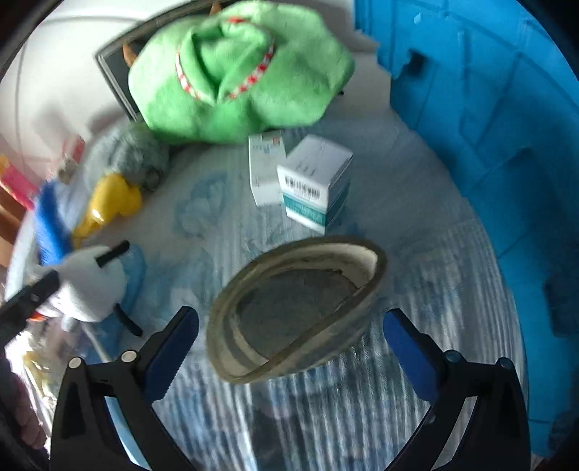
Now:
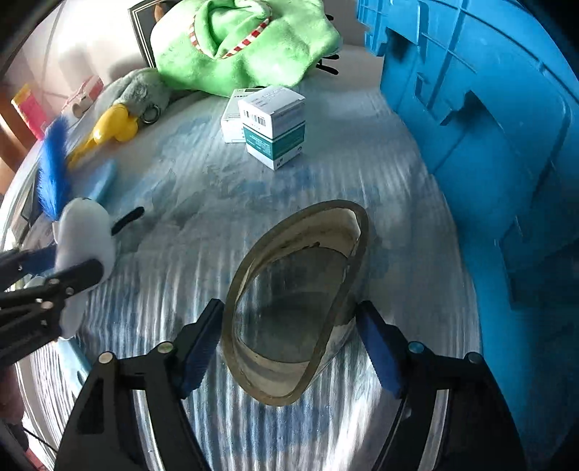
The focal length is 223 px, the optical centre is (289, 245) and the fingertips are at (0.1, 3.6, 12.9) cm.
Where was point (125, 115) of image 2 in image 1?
[124, 187]
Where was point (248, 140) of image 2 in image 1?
[291, 207]
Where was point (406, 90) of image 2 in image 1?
[425, 107]
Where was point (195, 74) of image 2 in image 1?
[196, 124]
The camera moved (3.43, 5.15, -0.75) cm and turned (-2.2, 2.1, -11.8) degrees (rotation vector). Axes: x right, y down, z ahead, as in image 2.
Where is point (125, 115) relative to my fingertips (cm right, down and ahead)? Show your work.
Match in image 1: (124, 187)
Lens distortion: too large to triangulate
Depth by eye ≈ 16.7 cm
Right of the camera ≈ -18.5 cm
Down from the camera ≈ -14.7 cm
From the fingertips = (right, down, depth) − fingertips = (-18.5, -14.7, 16.7) − (0.1, 3.6, 12.9) = (-18.6, -18.3, 3.8) cm
Between the fingers? no
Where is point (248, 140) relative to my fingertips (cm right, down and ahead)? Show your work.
Match in image 1: (291, 207)
Lens distortion: too large to triangulate
Depth by eye ≈ 16.4 cm
Right of the camera ≈ -3.3 cm
Down from the camera ≈ -8.5 cm
From the fingertips = (right, down, depth) − fingertips = (-3.3, -8.5, 16.4) − (0.1, 3.6, 12.9) = (-3.4, -12.1, 3.5) cm
Between the fingers? no
